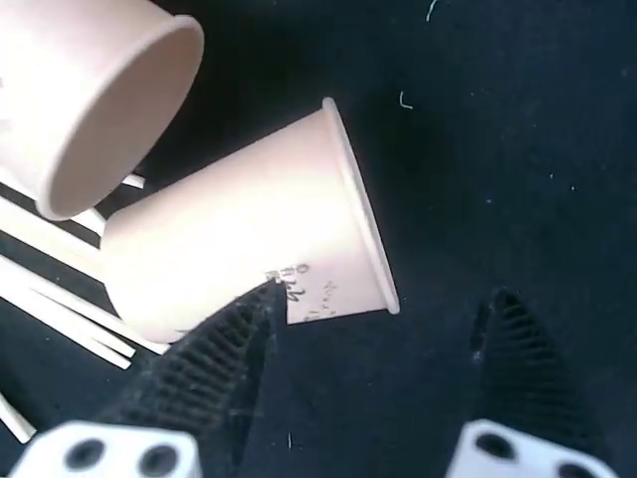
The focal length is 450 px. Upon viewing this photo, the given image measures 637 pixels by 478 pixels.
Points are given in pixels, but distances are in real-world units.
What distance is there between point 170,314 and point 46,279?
85mm

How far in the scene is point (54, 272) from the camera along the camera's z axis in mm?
203

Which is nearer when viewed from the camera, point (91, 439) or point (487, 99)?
point (91, 439)

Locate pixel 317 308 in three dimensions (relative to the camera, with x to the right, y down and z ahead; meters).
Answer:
(0.001, 0.025, 0.150)

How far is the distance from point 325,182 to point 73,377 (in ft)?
0.56

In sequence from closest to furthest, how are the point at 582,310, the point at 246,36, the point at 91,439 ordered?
the point at 91,439, the point at 246,36, the point at 582,310

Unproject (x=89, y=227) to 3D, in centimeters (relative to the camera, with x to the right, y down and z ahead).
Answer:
(-9.7, -0.2, 19.7)

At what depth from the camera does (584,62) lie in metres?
0.18

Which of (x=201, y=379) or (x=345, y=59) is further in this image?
(x=345, y=59)

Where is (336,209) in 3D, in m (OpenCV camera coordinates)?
(0.007, -0.007, 0.129)

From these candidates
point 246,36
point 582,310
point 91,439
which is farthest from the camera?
point 582,310

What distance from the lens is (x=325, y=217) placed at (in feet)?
0.43

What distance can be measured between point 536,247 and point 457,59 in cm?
9.2

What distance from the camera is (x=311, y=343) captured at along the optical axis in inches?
8.55

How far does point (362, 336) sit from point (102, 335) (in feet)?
0.40

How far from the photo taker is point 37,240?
198 mm

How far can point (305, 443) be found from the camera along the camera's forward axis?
0.23 metres

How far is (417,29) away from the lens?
180 mm

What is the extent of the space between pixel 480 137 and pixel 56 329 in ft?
0.69

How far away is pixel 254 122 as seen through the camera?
188mm

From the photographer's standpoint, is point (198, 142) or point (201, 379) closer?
point (201, 379)

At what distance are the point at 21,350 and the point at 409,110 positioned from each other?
0.683ft

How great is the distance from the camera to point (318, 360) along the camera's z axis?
0.722ft
